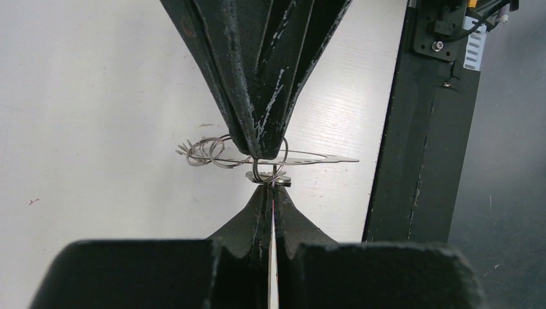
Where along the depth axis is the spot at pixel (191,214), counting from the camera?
35.2 cm
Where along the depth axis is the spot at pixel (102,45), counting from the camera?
32.6 cm
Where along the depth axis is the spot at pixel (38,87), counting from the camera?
31.8 cm
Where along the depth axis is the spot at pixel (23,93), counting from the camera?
31.6 cm
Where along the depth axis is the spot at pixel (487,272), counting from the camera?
42.6 cm
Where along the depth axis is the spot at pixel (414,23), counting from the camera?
38.1 cm
